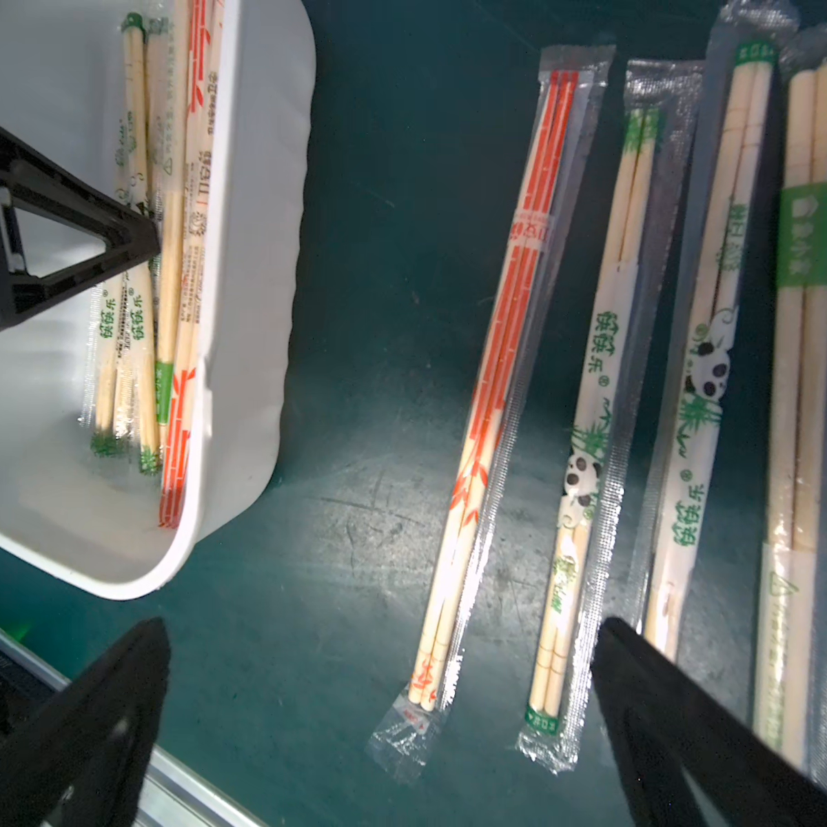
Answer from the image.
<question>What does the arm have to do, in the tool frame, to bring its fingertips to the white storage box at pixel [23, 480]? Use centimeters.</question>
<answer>16.5 cm to the left, 4.3 cm down, 11.6 cm forward</answer>
